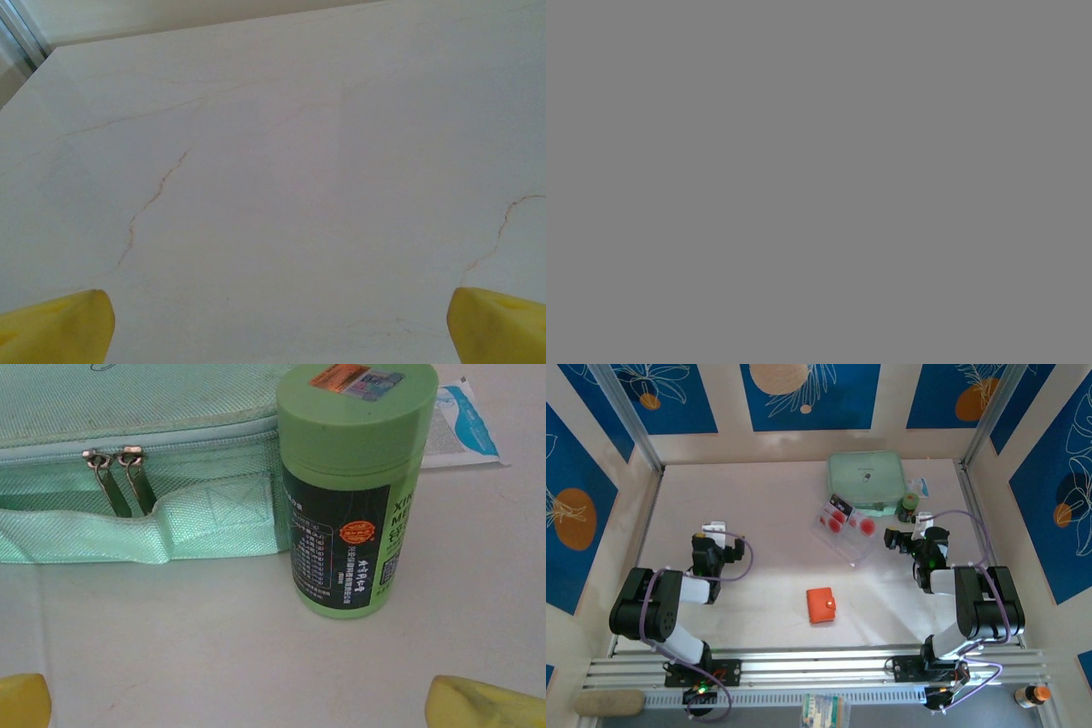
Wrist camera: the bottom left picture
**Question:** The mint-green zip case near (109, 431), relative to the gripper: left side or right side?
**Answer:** The mint-green zip case near (109, 431)? left.

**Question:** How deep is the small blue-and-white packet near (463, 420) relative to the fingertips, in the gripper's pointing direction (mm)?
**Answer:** Something like 207 mm.

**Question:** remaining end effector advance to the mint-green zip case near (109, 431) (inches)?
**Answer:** 3.8 in along the approach axis.

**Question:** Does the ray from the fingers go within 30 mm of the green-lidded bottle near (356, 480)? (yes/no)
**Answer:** no

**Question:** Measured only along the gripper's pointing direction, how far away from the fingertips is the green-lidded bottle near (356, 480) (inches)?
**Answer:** I'd say 1.9 in.

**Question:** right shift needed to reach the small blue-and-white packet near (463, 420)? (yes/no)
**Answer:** yes

